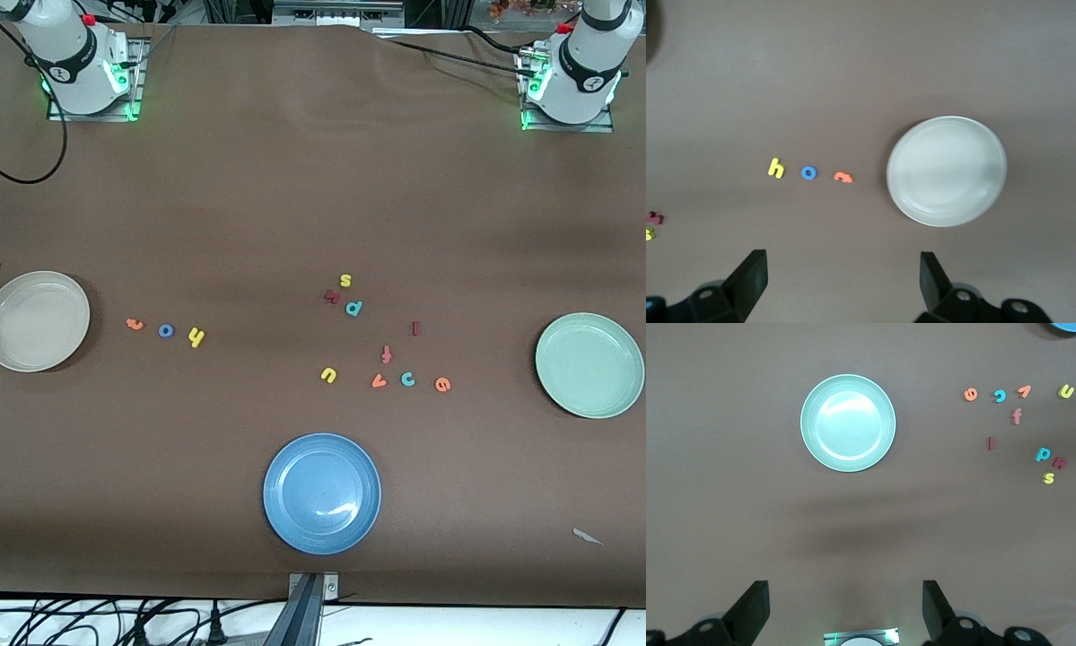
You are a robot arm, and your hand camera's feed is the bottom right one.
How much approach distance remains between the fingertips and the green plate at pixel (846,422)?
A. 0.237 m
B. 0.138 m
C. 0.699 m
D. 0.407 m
D
